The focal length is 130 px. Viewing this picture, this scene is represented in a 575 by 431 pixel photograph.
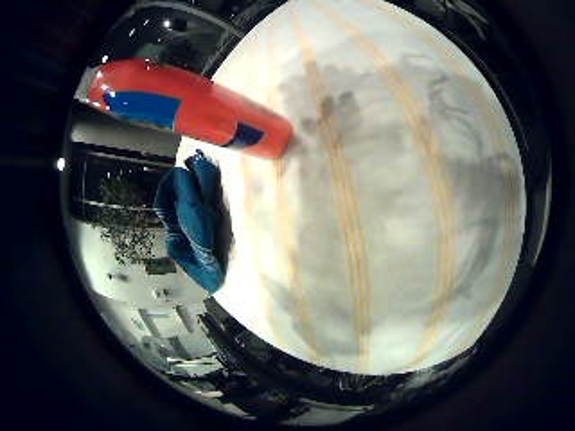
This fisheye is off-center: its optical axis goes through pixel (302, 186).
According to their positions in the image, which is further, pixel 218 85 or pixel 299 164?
pixel 299 164

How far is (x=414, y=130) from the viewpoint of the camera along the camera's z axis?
77 mm

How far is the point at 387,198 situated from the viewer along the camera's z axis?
0.084 meters

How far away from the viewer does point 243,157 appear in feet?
0.613

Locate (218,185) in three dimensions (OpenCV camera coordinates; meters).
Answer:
(-0.162, 0.017, 0.226)

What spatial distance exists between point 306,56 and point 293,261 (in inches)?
9.69

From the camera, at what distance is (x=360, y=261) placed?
0.087m

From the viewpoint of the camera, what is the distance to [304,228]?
117 millimetres

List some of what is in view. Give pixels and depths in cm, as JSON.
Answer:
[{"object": "cloth", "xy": [194, 219], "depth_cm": 14.6}]

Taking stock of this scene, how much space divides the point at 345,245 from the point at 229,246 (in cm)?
19.2

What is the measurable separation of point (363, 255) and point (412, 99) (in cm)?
12.4

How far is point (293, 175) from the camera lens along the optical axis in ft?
0.428

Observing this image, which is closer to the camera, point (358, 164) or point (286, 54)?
point (358, 164)

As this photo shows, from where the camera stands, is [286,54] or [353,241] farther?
[286,54]

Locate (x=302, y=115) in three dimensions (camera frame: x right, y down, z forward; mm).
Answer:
(-3, -63, 133)

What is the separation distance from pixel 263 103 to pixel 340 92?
0.381 feet

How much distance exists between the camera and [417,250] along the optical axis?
0.218 ft

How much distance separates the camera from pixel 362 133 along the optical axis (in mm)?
99
